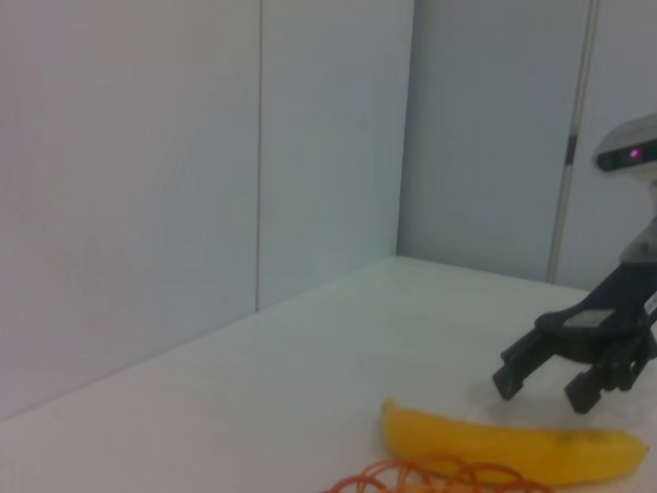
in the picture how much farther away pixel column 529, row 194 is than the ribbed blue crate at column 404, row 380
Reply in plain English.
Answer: There isn't a ribbed blue crate in this view.
Is pixel column 265, row 465 farther from the camera than pixel column 628, row 400, or is it the other way around? Reply in plain English.
Answer: The more distant is pixel column 628, row 400.
Give a pixel on the banana, and its distance along the optical axis in mm.
Answer: column 513, row 453, 436 millimetres
